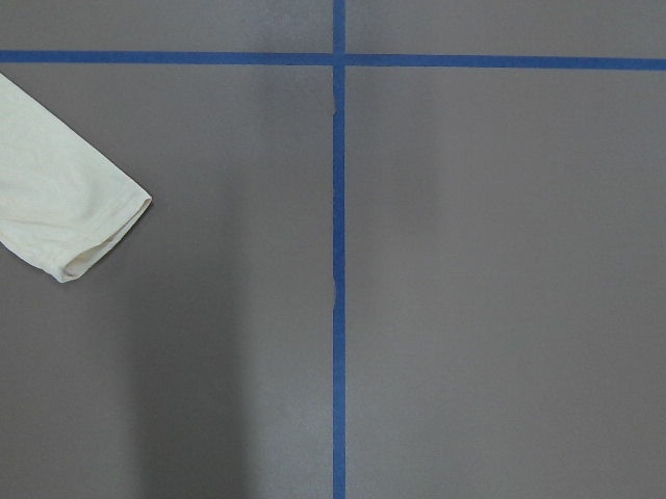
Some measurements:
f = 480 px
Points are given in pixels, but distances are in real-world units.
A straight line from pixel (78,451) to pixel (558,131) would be 46.4 cm long.
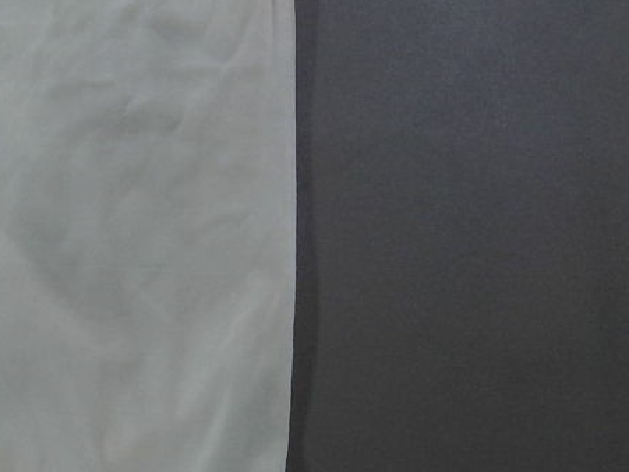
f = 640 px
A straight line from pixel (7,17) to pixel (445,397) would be 22.2 cm long.
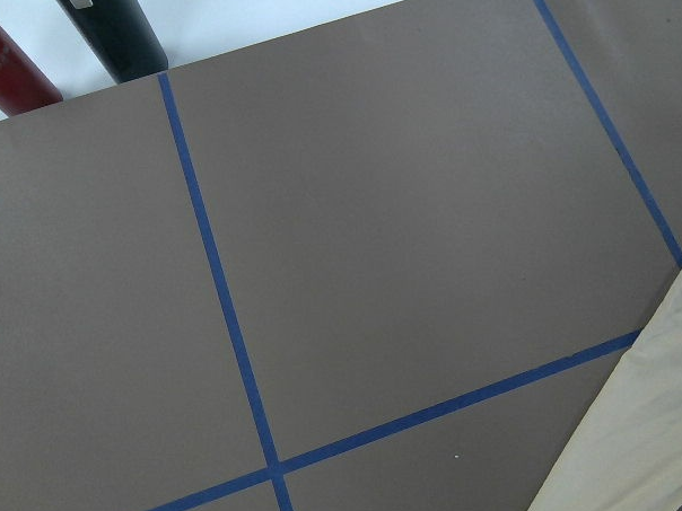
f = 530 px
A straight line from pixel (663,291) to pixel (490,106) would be 23.5 cm long.
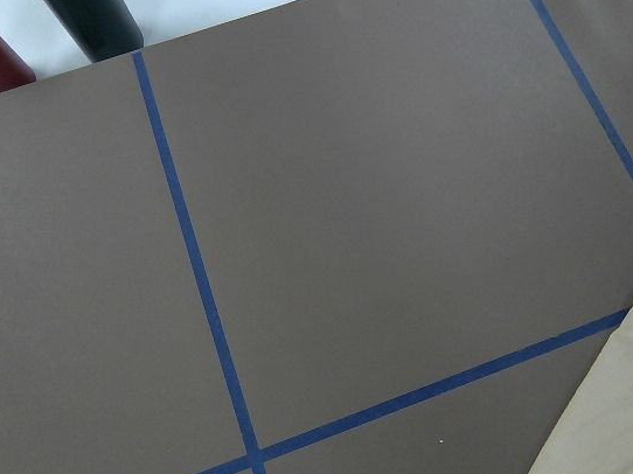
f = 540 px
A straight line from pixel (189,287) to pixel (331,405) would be 15.7 cm long.
